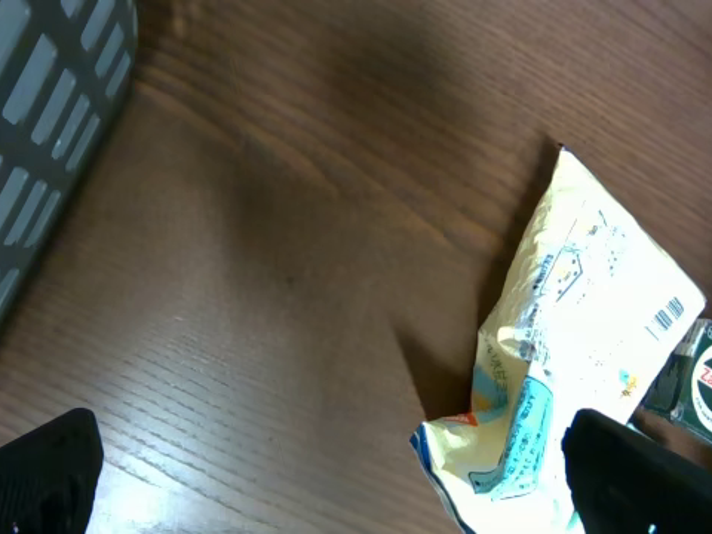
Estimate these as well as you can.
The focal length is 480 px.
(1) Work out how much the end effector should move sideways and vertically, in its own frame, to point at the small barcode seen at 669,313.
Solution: 7 inches right / 3 inches down.
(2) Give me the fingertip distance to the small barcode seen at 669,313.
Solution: Roughly 10 inches.
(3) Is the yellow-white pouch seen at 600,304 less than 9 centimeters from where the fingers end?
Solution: No
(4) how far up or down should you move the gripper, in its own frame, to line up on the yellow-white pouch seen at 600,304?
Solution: 2 inches down.
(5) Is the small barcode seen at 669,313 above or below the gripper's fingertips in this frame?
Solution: Above.
